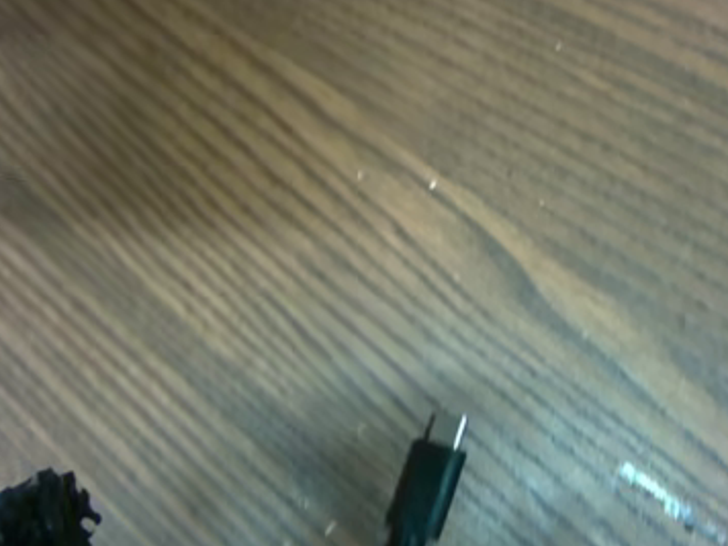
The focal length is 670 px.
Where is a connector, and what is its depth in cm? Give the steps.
Location: (434, 463)
Endpoints: (388, 518), (438, 535)
Apparent size = √((438 - 388)² + (535 - 518)²) = 53 px
True size ≈ 1.2 cm
Distance = focal length · true size / apparent size = 670 · 1.2 / 53 = 15.2 cm
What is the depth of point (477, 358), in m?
0.161
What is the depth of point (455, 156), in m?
0.180
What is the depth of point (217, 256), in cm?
16.8
